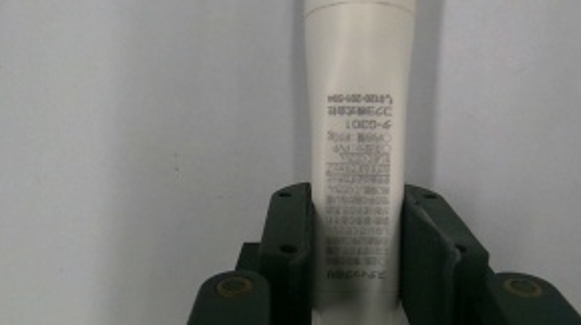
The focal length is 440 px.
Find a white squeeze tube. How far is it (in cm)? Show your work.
Position in the image: (360, 7)
Endpoints: (311, 156), (404, 161)
Size in the image = sqrt((404 - 311)^2 + (161 - 156)^2) = 93 px
Physical size: about 1.9 cm
Depth = focal length * physical size / size in the image = 440 * 1.9 / 93 = 9.0 cm
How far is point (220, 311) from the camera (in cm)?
6.5
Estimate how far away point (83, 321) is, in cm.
12.7
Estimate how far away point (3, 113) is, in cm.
12.6
